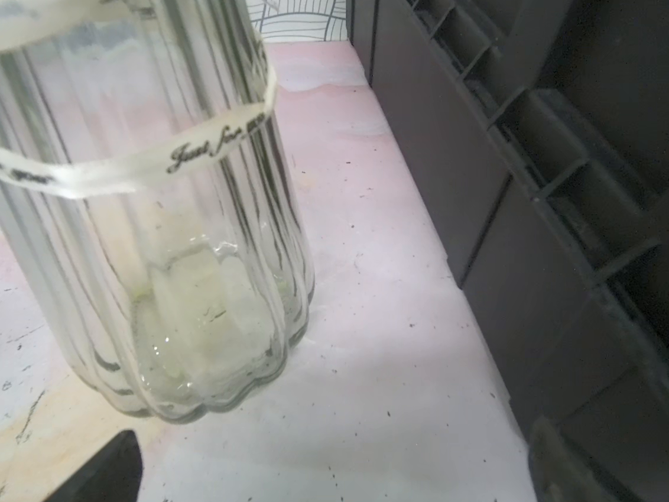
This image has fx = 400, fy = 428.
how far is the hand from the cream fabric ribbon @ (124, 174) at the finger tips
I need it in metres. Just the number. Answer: 0.075
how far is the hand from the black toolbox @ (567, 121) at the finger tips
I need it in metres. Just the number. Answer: 0.101
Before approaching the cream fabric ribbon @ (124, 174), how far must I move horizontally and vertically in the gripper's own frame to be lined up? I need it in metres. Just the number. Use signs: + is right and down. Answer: [-0.044, -0.059]
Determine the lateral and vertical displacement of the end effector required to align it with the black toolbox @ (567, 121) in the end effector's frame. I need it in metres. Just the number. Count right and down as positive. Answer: [0.064, -0.062]
